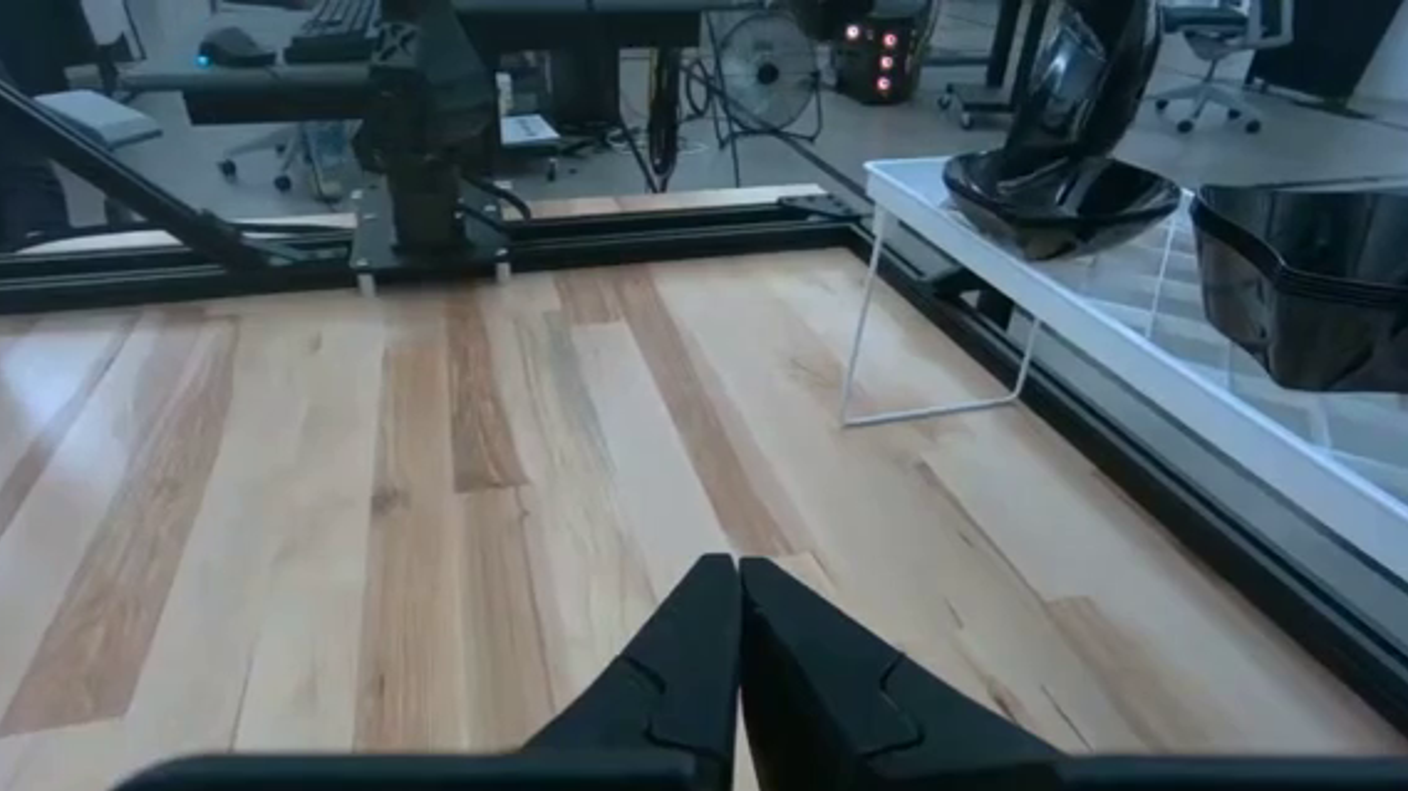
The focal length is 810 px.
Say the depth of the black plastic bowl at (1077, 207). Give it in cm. 30.8 cm
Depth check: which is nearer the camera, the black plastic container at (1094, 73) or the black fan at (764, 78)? the black plastic container
